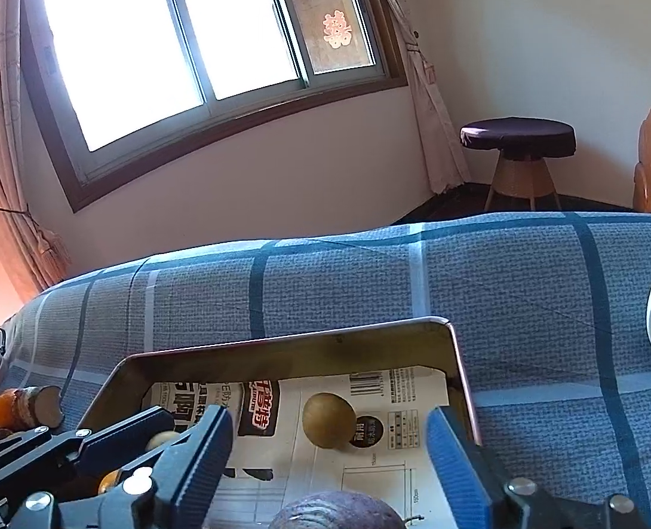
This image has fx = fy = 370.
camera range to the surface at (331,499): 10.1 cm.
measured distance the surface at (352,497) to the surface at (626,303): 17.6 cm.
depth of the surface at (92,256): 102.9 cm.
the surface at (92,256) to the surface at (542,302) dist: 122.7 cm.
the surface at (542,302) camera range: 17.3 cm.
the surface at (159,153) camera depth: 114.1 cm.
